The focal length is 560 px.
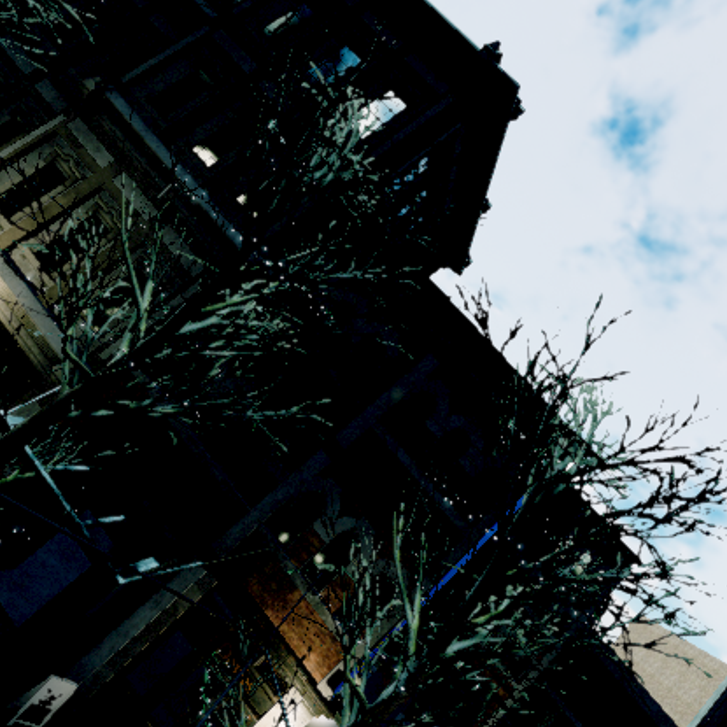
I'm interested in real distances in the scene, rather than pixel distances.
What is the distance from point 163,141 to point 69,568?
9718 millimetres

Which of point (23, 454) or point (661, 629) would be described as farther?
point (661, 629)

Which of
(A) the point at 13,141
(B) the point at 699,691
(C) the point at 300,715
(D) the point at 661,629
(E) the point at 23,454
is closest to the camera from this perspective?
(E) the point at 23,454

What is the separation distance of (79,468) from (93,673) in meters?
3.84

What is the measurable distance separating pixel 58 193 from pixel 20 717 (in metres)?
9.35

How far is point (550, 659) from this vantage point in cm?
2532

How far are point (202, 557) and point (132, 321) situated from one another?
4.74m

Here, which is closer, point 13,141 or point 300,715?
point 300,715

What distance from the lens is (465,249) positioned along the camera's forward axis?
67.0 feet

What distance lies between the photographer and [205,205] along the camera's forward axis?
38.3 feet

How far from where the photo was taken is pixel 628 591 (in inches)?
236

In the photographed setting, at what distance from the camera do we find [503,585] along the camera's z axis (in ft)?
23.3

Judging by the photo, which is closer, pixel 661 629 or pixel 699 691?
pixel 699 691

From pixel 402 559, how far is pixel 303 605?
6.19 feet

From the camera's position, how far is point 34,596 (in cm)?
1247

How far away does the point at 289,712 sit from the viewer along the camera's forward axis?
10.5 meters

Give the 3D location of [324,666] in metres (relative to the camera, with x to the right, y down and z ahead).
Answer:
(-0.54, 5.16, 10.58)

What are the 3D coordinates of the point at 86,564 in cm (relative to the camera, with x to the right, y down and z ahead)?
(-630, 456, 1477)

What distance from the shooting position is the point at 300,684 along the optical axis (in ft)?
34.5

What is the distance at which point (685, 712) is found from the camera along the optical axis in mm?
30161

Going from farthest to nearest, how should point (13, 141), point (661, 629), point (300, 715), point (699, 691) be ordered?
point (661, 629), point (699, 691), point (13, 141), point (300, 715)

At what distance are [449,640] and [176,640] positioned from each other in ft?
34.6

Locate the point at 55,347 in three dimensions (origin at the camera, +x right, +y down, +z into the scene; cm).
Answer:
(-561, -41, 1130)
